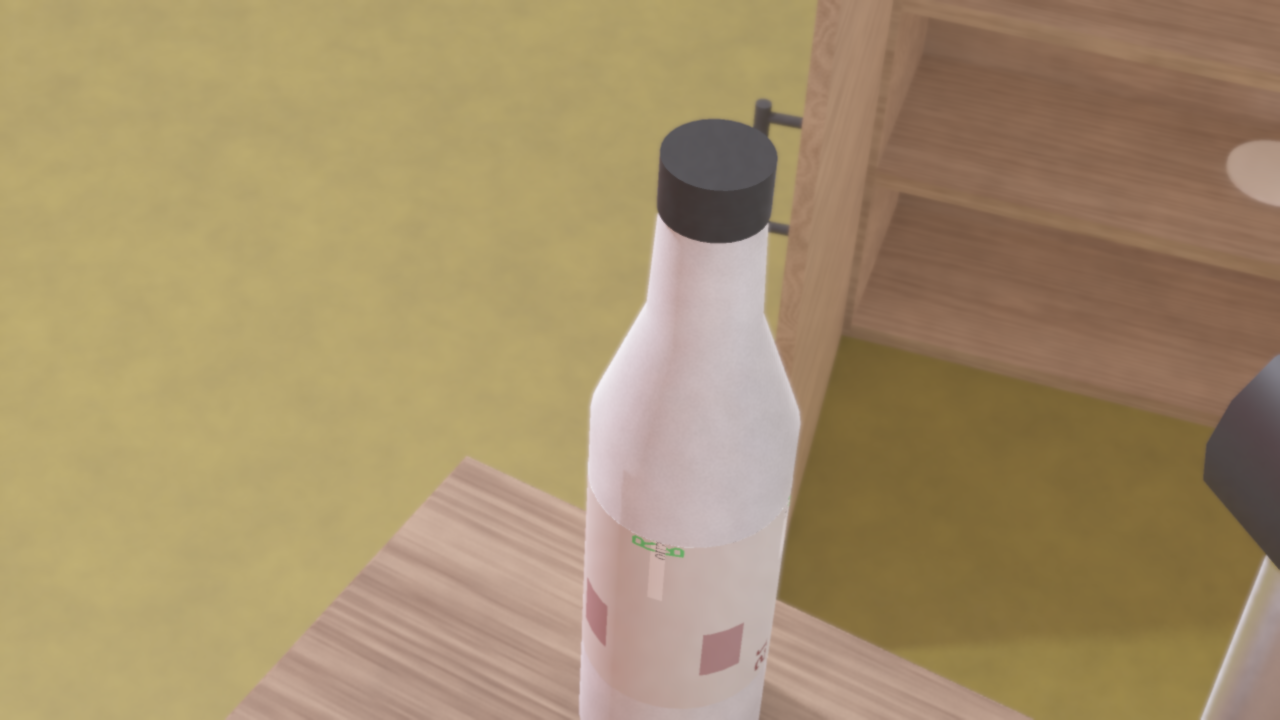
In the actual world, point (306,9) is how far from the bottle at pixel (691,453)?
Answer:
About 182.9 centimetres.
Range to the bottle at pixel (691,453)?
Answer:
About 53.4 centimetres.
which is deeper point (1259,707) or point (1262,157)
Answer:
Point (1262,157).
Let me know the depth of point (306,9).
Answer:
About 226.6 centimetres.
